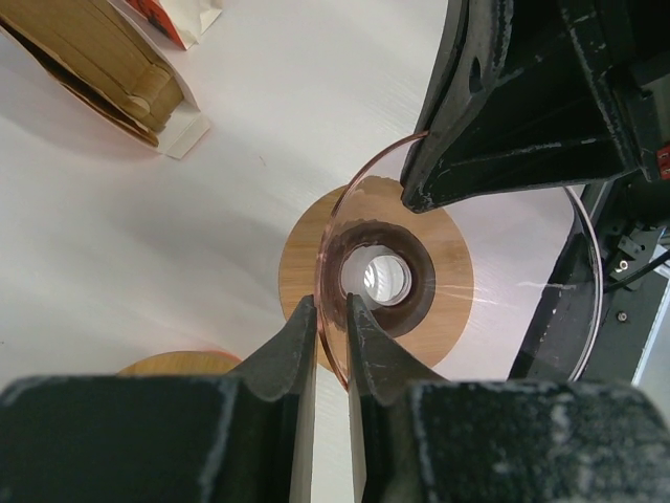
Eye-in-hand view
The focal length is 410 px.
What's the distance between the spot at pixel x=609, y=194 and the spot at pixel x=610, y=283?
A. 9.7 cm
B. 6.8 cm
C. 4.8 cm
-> A.
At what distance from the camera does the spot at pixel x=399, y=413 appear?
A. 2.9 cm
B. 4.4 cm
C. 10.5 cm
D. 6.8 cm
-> B.
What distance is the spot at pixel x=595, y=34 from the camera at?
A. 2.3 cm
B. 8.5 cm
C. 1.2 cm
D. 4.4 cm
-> B.
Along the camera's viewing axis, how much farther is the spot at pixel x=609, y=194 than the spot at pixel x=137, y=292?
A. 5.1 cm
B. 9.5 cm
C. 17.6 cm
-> B.
